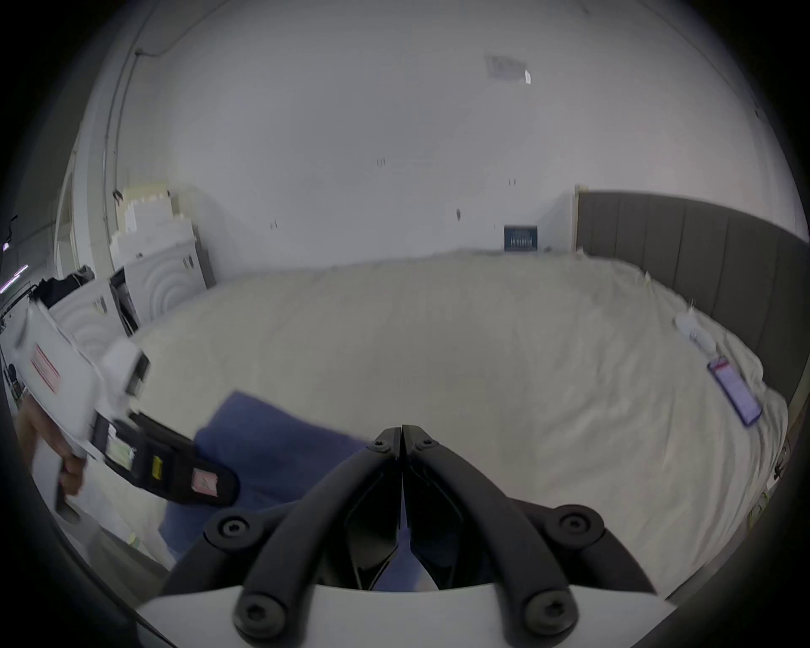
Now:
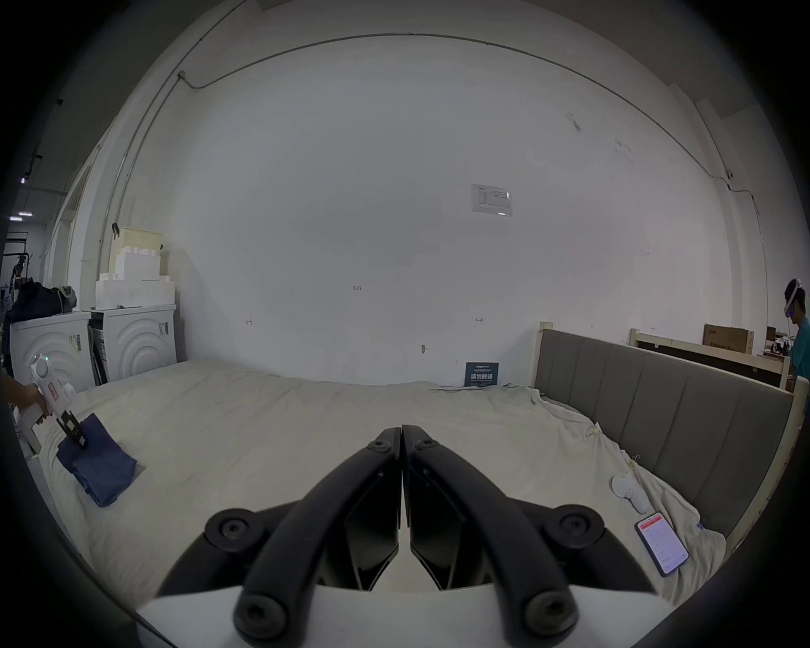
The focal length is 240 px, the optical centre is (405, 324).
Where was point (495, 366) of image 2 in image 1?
[534, 230]
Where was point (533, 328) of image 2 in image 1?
[568, 192]
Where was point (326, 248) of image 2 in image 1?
[341, 132]
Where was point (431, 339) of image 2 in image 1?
[465, 203]
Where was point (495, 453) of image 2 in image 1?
[552, 287]
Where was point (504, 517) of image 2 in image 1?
on the gripper
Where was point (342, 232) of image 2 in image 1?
[355, 114]
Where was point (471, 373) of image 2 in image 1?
[510, 238]
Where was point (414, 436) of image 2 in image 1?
on the gripper
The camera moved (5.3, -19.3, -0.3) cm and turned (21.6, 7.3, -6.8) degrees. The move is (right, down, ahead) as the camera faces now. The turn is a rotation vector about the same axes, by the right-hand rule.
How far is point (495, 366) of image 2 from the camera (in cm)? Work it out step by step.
Match in image 1: (534, 230)
Lens distortion: too large to triangulate
Estimated depth ≈ 117.7 cm
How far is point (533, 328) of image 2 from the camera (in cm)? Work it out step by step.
Match in image 1: (568, 192)
Lens distortion: too large to triangulate
Estimated depth ≈ 115.6 cm
